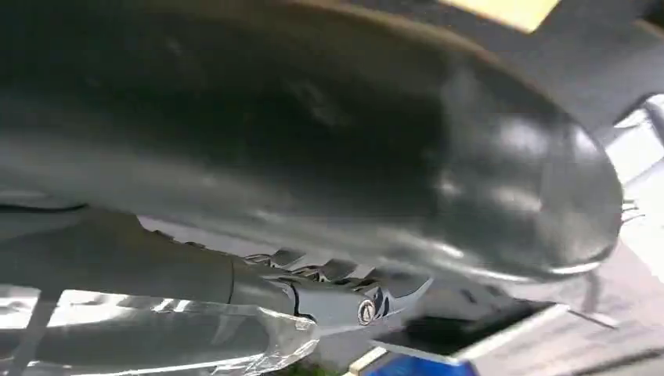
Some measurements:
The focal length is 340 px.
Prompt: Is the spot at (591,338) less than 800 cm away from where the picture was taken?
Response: yes

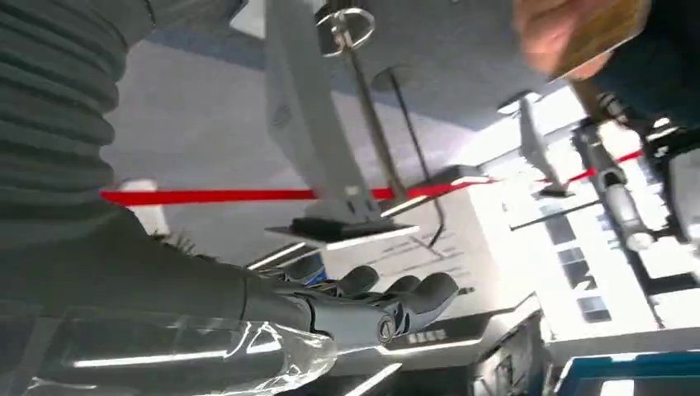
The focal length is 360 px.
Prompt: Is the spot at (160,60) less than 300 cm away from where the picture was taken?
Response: yes

